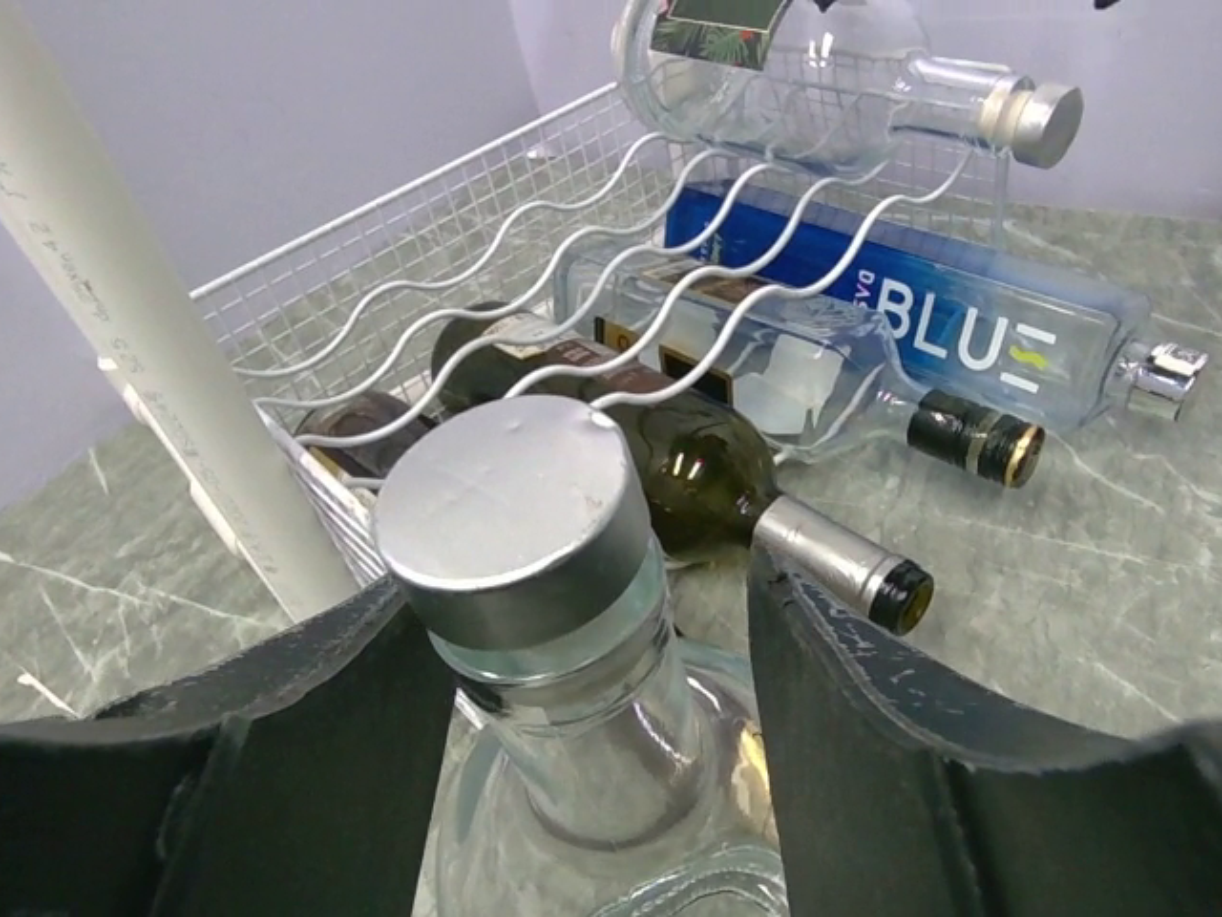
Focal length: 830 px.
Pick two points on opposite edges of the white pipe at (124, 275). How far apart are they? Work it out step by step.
Physical span ≈ 2.9 cm
Edges: (71, 315), (162, 248)
Apparent span = √((162 - 71)² + (315 - 248)²) = 113 px
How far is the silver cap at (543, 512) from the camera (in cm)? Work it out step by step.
Physical span ≈ 3.0 cm
Edges: (393, 569), (636, 478)
Apparent span = √((636 - 393)² + (569 - 478)²) = 259 px
Depth = focal length · physical span / apparent span = 830 · 3.0 / 259 = 9.6 cm
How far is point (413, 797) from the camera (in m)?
0.11
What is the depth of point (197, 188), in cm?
59.7
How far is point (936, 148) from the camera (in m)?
0.41
